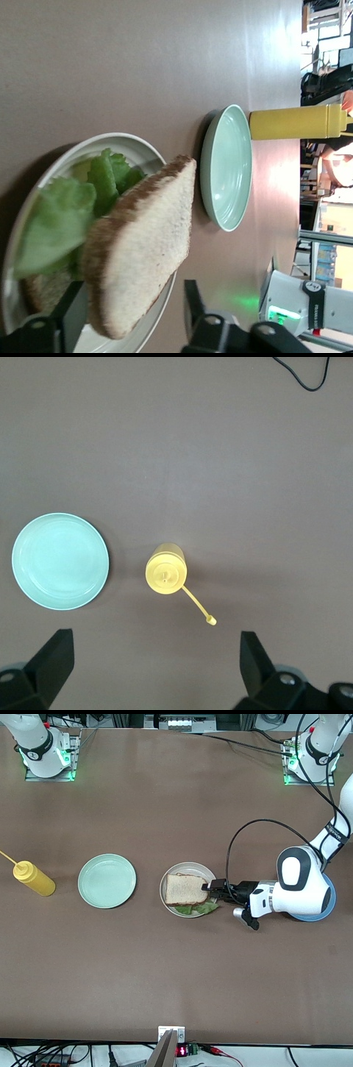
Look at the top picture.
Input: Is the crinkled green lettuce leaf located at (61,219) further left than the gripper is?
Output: Yes
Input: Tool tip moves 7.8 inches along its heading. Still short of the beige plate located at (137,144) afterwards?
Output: No
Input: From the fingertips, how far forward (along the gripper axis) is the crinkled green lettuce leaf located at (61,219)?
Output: The crinkled green lettuce leaf located at (61,219) is 1.7 centimetres ahead.
